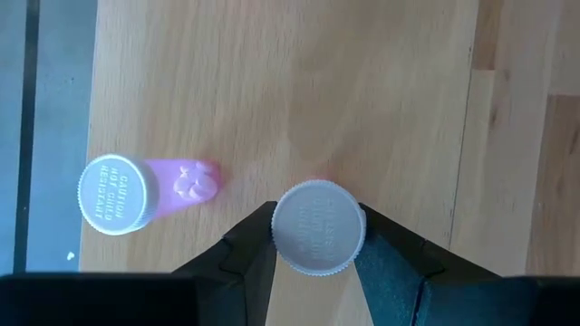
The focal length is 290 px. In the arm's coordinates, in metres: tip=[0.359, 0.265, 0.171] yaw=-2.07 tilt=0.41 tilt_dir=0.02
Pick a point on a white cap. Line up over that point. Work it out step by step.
White cap: pixel (319, 220)
Where the gripper would land: (319, 216)
Gap right in the picture ~ 0.003 m
Gap up in the picture ~ 0.003 m
Picture right, in the arm's axes = (cos(yaw), sin(yaw)) = (cos(-2.07), sin(-2.07)) = (-0.479, -0.878)
Picture up, in the arm's axes = (-sin(yaw), cos(yaw)) = (0.878, -0.479)
Move = gap right * picture right + gap up * picture up = 0.003 * (-0.479, -0.878) + 0.003 * (0.878, -0.479) = (0.001, -0.004) m
New position = tip + move = (0.359, 0.265) + (0.001, -0.004) = (0.360, 0.261) m
Length of the move = sqrt(0.001**2 + (-0.004)**2) = 0.004 m
Lined up before the move (within 0.02 m)? 0.004 < 0.02, so yes
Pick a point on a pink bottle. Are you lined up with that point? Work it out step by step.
Pink bottle: pixel (133, 190)
Where the gripper would land: (319, 216)
Gap right in the picture ~ -0.055 m
Gap up in the picture ~ 0.011 m
Picture right, in the arm's axes = (cos(yaw), sin(yaw)) = (cos(-2.07), sin(-2.07)) = (-0.479, -0.878)
Picture up, in the arm's axes = (-sin(yaw), cos(yaw)) = (0.878, -0.479)
Move = gap right * picture right + gap up * picture up = -0.055 * (-0.479, -0.878) + 0.011 * (0.878, -0.479) = (0.036, 0.043) m
New position = tip + move = (0.359, 0.265) + (0.036, 0.043) = (0.395, 0.308) m
Length of the move = sqrt(0.036**2 + 0.043**2) = 0.056 m
Lined up (within 0.02 m)? 0.056 >= 0.02, so no
